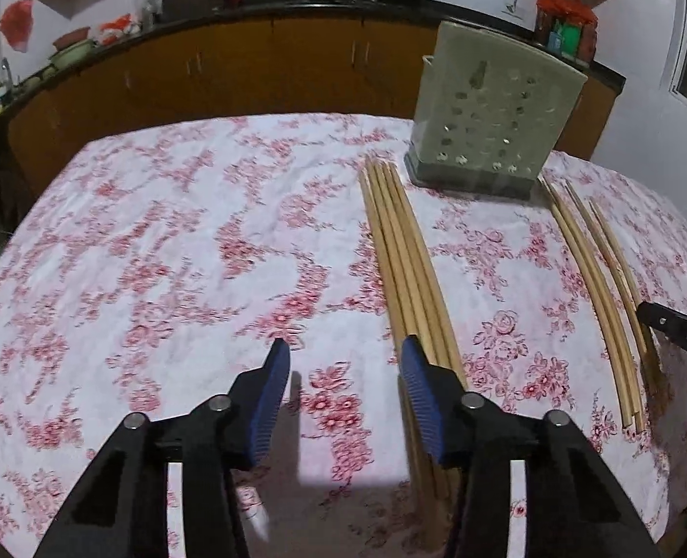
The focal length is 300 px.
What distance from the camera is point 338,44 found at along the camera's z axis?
996mm

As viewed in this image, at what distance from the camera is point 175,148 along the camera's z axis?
0.278m

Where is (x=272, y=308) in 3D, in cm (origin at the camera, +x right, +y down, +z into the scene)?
(-4.0, 1.7, 16.7)

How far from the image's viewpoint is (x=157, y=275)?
175 millimetres

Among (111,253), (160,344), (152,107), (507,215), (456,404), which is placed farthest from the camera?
(152,107)

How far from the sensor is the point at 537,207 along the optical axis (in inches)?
9.85

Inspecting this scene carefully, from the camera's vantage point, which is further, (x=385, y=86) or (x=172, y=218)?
(x=385, y=86)

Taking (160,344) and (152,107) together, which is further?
(152,107)

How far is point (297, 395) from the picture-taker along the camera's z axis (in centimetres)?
13.9

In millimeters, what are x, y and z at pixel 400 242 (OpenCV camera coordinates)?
(38, -24, 199)

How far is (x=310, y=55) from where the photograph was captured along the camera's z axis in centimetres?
103.4

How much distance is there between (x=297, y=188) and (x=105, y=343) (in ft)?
0.610

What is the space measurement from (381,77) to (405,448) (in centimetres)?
140.8

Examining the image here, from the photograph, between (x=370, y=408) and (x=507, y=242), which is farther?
(x=507, y=242)

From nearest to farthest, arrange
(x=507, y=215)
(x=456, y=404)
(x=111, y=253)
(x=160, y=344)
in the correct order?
(x=456, y=404), (x=160, y=344), (x=111, y=253), (x=507, y=215)

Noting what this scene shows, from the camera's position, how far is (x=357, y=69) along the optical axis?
3.584 feet

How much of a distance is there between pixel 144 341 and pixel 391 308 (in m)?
0.147

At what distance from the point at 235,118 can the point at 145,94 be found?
1.344m

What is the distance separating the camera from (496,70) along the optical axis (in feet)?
0.510

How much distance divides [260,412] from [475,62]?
0.231 meters

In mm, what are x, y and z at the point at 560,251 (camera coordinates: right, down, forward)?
(190, -22, 213)

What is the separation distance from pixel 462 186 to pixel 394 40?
1187 mm

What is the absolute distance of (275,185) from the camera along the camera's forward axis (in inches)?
9.37
